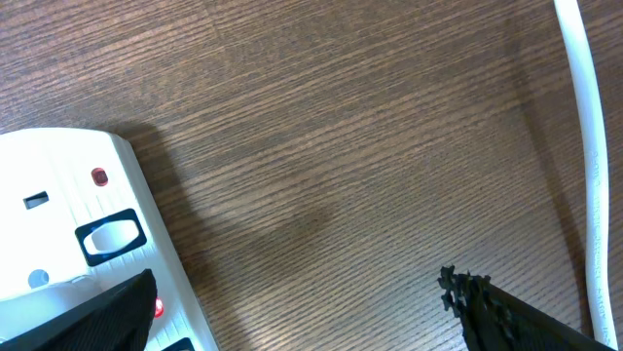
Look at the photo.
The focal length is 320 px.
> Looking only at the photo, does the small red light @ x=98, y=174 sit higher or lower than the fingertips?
higher
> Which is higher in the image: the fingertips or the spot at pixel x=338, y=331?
the fingertips
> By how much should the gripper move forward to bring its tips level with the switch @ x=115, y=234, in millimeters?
approximately 26 millimetres
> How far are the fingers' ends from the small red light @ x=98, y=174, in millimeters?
approximately 92 millimetres
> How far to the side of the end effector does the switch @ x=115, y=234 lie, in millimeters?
left by 73 millimetres
